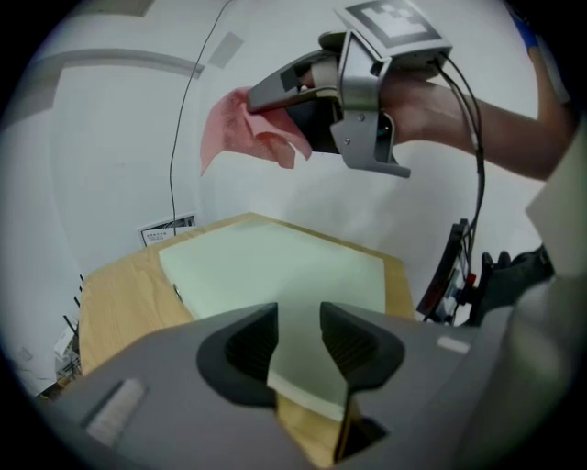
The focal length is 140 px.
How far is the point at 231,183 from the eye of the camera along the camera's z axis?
1.994ft

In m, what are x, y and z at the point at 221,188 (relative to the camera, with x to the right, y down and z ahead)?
(-0.390, -0.243, 0.660)

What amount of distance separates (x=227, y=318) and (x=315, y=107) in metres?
0.193

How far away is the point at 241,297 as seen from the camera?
0.141 meters

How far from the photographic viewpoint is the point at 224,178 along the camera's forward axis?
625 millimetres

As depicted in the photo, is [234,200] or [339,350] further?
[234,200]

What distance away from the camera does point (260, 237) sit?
271 mm

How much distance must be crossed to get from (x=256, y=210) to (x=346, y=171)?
391 mm

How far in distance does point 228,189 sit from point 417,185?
2.444 ft

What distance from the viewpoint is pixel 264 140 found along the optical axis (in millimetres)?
141

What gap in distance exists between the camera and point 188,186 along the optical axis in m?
0.579

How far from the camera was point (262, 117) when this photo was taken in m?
0.128

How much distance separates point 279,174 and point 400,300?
0.498 m

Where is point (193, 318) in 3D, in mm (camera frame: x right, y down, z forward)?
(-143, 118, 150)

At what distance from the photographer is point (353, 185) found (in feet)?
1.189

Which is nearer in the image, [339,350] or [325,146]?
[339,350]

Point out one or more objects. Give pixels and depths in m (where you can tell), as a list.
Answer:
- black stand (454, 265)
- cloth (241, 134): 0.144 m
